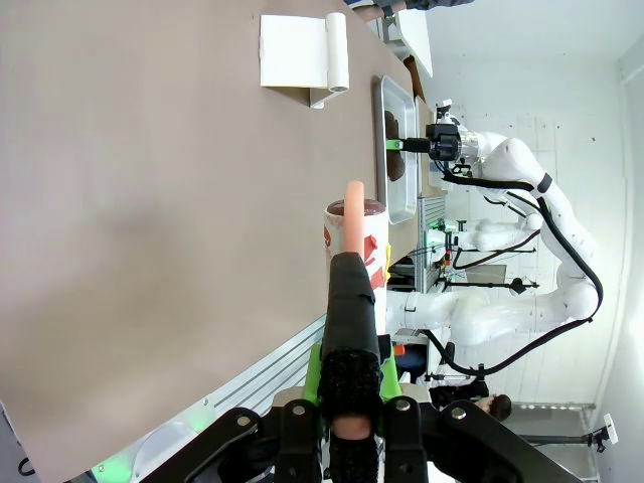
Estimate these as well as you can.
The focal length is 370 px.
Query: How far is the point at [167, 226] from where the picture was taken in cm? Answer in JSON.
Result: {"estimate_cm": 31}
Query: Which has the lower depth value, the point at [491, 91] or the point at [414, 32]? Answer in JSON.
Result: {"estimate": "point at [414, 32]"}
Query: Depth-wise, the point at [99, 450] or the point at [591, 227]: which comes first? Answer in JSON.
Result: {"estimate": "point at [99, 450]"}
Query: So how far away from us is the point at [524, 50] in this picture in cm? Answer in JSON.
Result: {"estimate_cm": 296}
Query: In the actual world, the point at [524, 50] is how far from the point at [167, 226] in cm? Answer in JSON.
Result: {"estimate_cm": 398}
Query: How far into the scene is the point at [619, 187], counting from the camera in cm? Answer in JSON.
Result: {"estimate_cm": 287}
